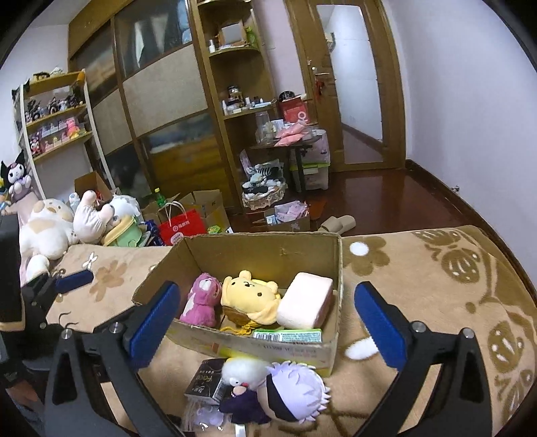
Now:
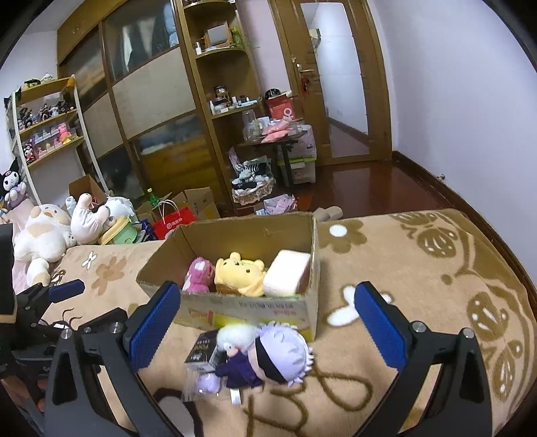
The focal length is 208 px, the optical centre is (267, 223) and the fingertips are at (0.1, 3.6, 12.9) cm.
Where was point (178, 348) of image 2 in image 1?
[178, 373]
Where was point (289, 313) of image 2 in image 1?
[309, 356]
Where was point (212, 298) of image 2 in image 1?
[218, 334]
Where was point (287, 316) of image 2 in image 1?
[305, 358]
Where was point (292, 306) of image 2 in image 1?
[314, 351]
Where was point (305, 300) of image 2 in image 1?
[331, 346]
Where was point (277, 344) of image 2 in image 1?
[291, 386]
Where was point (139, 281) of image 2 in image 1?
[135, 301]
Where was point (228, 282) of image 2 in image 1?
[236, 305]
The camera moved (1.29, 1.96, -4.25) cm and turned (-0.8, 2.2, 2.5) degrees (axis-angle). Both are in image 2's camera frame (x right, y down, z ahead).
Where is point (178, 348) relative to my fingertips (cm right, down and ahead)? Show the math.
In image 1: (178, 373)
Lens distortion: too large to triangulate
Estimated depth ≈ 25.9 cm
Right of the camera ≈ -13.9 cm
Down from the camera ≈ 19.5 cm
From the fingertips = (right, down, depth) - fingertips = (-13.9, 19.5, 25.9) - (0.1, 3.6, 12.9) = (-14.0, 15.9, 13.0) cm
If I closed now, would that point be between the fingertips? no
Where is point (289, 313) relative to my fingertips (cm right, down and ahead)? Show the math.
In image 1: (309, 356)
Lens distortion: too large to triangulate
Estimated depth ≈ 19.6 cm
Right of the camera ≈ 2.2 cm
Down from the camera ≈ 9.1 cm
From the fingertips = (right, down, depth) - fingertips = (2.2, 9.1, 19.6) - (0.1, 3.6, 12.9) = (2.1, 5.5, 6.7) cm
If I closed now, would that point be between the fingertips? no
